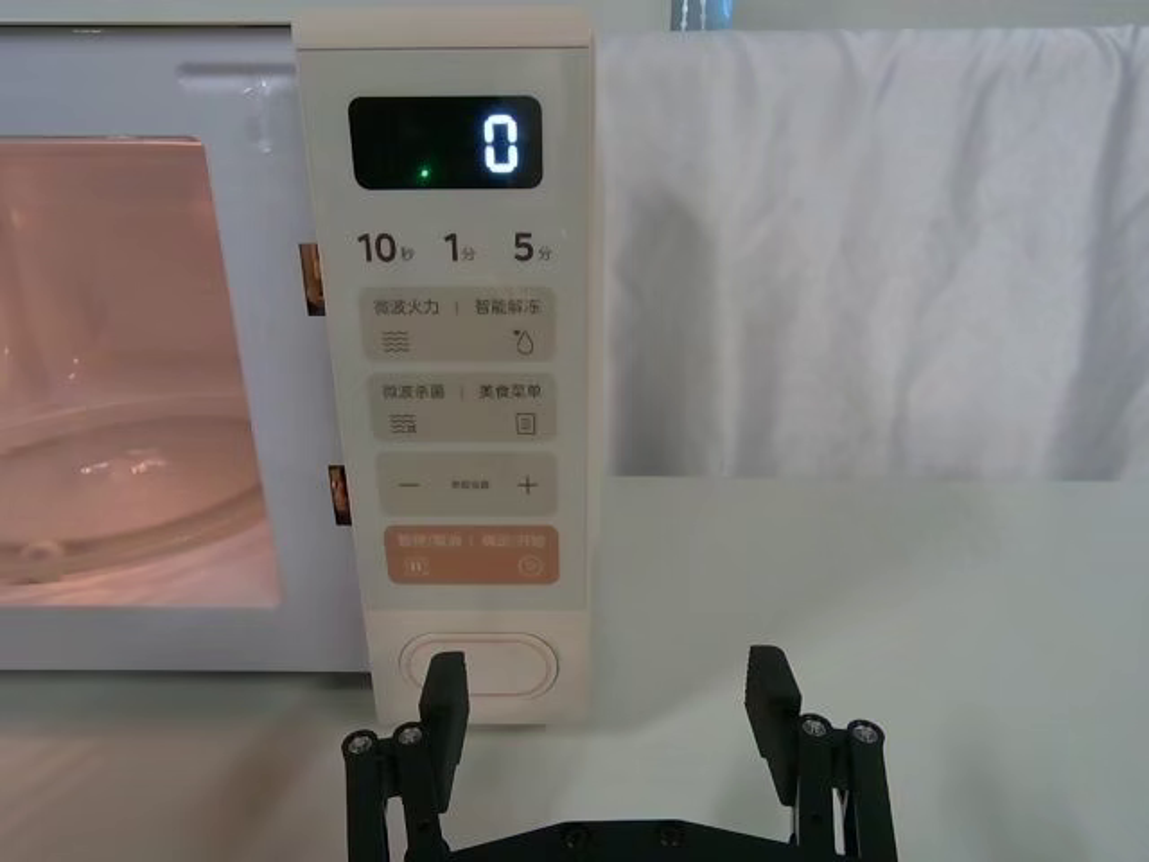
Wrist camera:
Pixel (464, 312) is 17 centimeters above the tabletop.
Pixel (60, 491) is 4 centimeters above the tabletop.
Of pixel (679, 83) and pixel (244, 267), pixel (244, 267) is lower.
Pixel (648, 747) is 0 centimeters above the tabletop.
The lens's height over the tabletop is 22 centimeters.
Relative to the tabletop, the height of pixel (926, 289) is 12 centimeters.
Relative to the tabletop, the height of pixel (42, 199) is 18 centimeters.
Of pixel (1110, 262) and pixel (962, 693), pixel (1110, 262) is higher.
